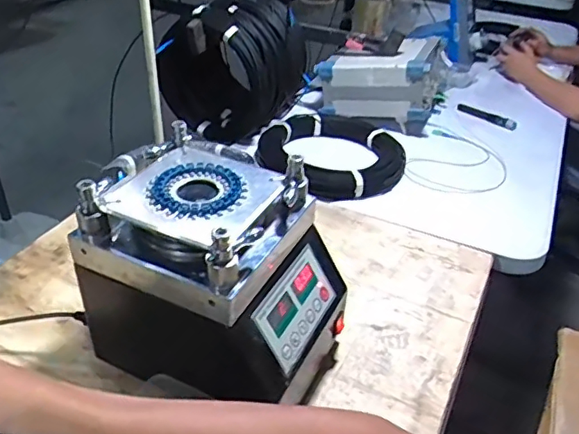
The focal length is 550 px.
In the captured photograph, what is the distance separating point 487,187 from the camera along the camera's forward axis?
126.8 cm

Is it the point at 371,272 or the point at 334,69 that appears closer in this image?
the point at 371,272

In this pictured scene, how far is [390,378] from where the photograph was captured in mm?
784

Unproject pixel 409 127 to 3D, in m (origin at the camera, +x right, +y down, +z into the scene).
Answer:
(0.314, -0.234, 1.453)

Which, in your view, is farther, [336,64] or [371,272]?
[336,64]

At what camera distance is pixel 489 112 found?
1.574 m

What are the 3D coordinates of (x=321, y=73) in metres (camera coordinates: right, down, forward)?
(0.086, -0.384, 1.475)

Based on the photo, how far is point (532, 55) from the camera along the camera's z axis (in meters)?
1.729

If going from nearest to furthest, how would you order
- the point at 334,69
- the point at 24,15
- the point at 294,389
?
the point at 294,389 → the point at 334,69 → the point at 24,15

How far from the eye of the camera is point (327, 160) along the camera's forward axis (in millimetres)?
1408

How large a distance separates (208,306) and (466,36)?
1.479m

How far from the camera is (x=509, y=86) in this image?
1.650 meters

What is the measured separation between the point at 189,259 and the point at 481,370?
4.140ft

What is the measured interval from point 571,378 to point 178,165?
76.2 centimetres

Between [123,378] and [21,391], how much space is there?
432 millimetres

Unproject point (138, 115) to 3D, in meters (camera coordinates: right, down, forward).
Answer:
(-0.399, -0.269, 1.463)

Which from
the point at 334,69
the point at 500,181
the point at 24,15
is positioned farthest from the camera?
the point at 24,15

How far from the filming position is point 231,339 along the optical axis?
600 mm

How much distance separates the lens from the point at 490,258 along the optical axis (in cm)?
101.4

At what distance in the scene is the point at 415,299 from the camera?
0.917 meters

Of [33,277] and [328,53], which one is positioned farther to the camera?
[328,53]

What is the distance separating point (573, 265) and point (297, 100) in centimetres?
124.5

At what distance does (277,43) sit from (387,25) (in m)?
0.558
